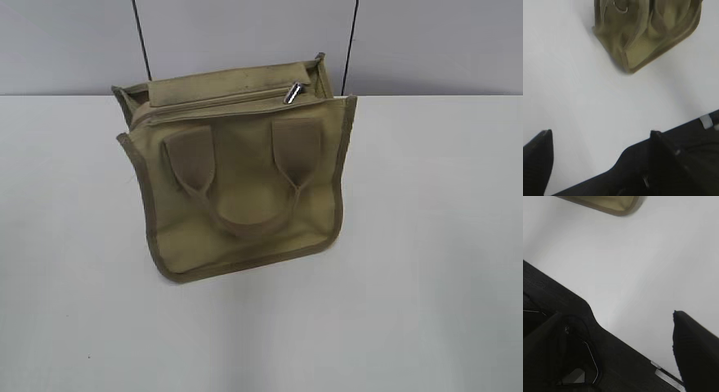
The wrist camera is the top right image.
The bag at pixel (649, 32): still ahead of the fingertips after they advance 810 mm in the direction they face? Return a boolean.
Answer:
False
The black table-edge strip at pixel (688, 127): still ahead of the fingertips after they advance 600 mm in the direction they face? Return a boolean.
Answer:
False
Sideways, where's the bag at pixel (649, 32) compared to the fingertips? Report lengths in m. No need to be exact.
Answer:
0.11 to the right
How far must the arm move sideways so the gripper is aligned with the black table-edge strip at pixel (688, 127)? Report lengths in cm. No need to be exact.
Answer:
19 to the right
